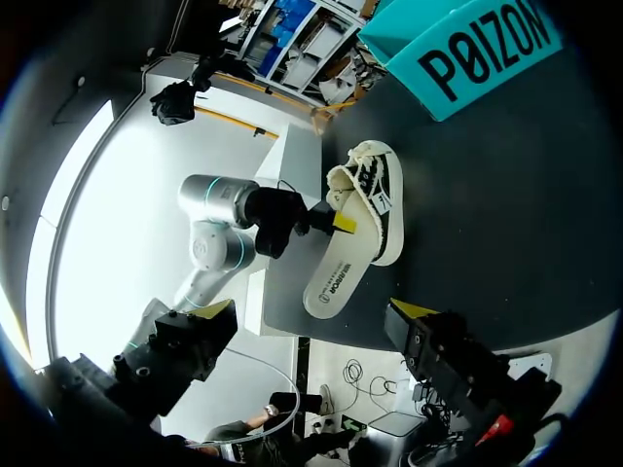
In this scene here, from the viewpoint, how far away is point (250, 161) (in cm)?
186.1

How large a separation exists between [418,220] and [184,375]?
340 millimetres

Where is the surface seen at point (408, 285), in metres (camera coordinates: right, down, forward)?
(0.149, 0.084, 0.287)

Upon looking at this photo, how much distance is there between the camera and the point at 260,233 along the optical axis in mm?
329

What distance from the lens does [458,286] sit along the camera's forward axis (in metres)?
0.213

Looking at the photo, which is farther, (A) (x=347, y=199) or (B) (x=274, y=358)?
(B) (x=274, y=358)

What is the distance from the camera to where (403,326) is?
0.264ft

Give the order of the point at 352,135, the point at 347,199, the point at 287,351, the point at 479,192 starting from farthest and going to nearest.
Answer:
the point at 287,351 → the point at 352,135 → the point at 347,199 → the point at 479,192

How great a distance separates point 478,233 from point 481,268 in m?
0.047

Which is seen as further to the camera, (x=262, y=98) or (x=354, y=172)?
(x=262, y=98)

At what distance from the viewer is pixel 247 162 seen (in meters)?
1.843

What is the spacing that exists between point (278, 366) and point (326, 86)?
10.097 ft

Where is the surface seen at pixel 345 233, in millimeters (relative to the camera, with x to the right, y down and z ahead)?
(51, 2, 319)

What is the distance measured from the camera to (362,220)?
0.318m

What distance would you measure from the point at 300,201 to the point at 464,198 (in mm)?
258

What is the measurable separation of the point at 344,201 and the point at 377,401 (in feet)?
4.251

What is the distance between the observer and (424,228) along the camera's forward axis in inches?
11.27

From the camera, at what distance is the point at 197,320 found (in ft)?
0.242

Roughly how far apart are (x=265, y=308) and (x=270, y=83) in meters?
2.340

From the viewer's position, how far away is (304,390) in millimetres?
1515

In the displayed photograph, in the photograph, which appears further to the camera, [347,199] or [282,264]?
[282,264]

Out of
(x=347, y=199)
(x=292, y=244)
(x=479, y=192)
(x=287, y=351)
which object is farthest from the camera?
(x=287, y=351)

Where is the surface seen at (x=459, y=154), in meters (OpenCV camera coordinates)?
(0.232, -0.122, 0.245)
